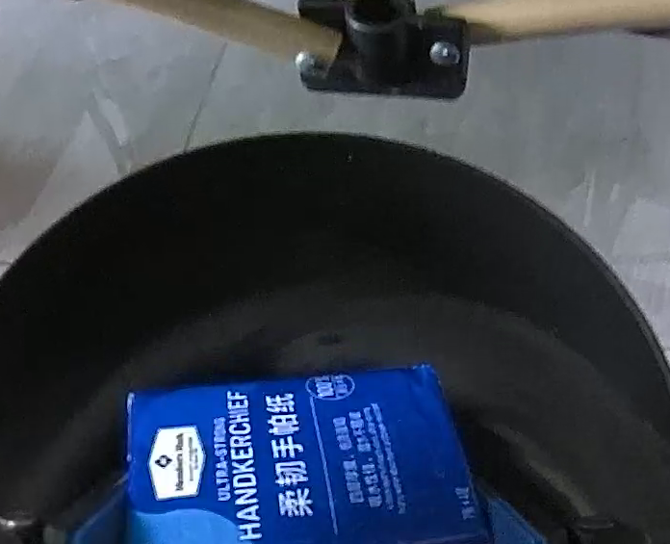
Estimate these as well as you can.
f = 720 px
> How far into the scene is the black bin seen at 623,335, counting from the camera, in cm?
Roughly 19.8 cm.
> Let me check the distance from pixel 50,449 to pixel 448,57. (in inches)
Approximately 7.4 in.
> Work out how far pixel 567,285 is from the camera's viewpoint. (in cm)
About 21.7 cm from the camera.
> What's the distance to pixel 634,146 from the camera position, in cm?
The depth is 58.0 cm.
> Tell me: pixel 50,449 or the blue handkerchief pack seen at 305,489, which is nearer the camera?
Pretty sure it's the blue handkerchief pack seen at 305,489.
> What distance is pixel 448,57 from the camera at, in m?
It's roughly 0.196 m from the lens.
